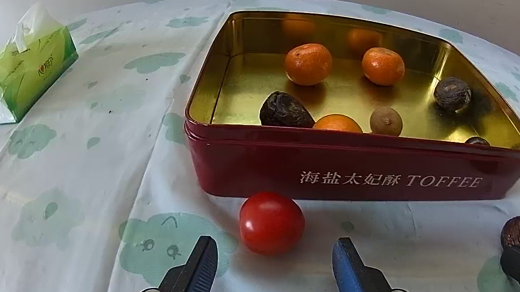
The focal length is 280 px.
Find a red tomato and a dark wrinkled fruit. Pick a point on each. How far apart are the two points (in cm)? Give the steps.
Red tomato: at (270, 220), depth ≈ 12.1 cm
Dark wrinkled fruit: at (280, 109), depth ≈ 16.5 cm
Gap in the image plane ≈ 6.0 cm
Depth gap = 16.5 - 12.1 = 4.4 cm
Total distance = sqrt(gap in the image plane^2 + depth gap^2) = sqrt(6.0^2 + 4.4^2) = 7.4 cm
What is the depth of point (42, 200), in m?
0.144
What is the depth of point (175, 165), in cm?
17.0
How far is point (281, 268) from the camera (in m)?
0.130
